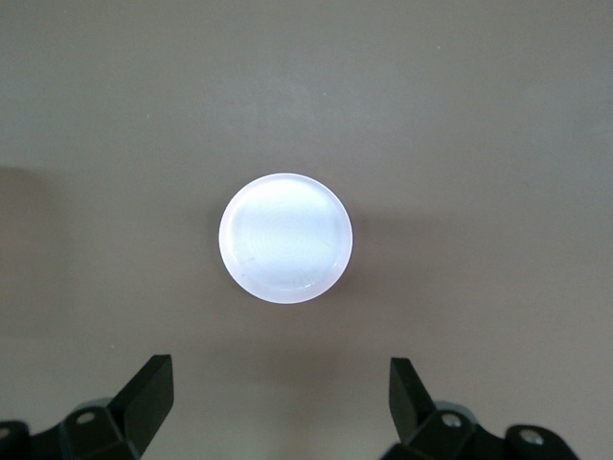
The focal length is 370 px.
how far forward along the approach axis is the plate seen at (285, 237) relative to the finger tips
Round it.
Answer:
about 37 centimeters
